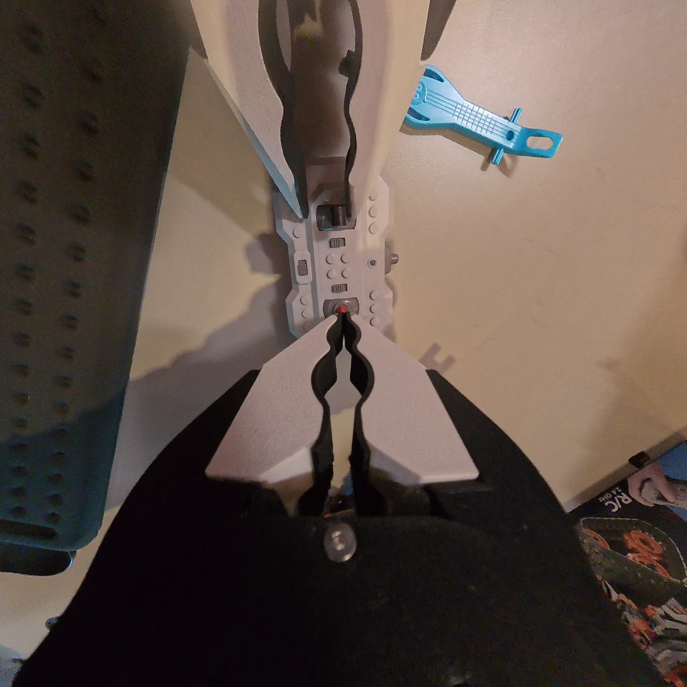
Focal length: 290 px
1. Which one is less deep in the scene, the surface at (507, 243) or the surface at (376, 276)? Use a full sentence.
Measured from the camera, the closer of the surface at (507, 243) and the surface at (376, 276) is the surface at (376, 276).
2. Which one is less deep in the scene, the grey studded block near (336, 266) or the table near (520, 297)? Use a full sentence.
Measured from the camera, the closer of the grey studded block near (336, 266) and the table near (520, 297) is the grey studded block.
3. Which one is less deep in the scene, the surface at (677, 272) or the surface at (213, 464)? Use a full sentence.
Measured from the camera, the closer of the surface at (677, 272) and the surface at (213, 464) is the surface at (213, 464).
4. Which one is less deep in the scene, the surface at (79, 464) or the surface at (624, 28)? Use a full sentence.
Measured from the camera, the closer of the surface at (79, 464) and the surface at (624, 28) is the surface at (624, 28).
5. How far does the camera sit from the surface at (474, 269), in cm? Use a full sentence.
The z-distance from the camera to the surface at (474, 269) is 20.3cm.
